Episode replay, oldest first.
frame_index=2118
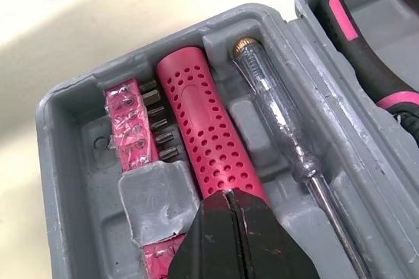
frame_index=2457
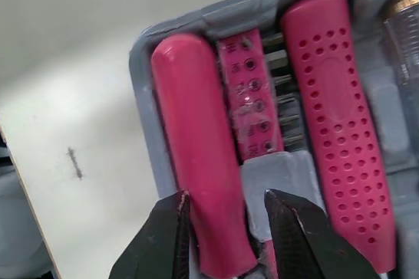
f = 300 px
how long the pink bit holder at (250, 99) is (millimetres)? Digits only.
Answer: 47
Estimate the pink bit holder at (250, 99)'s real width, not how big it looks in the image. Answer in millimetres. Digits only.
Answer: 17
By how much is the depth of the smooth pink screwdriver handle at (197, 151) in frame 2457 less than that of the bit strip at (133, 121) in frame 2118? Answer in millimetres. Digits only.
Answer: 22
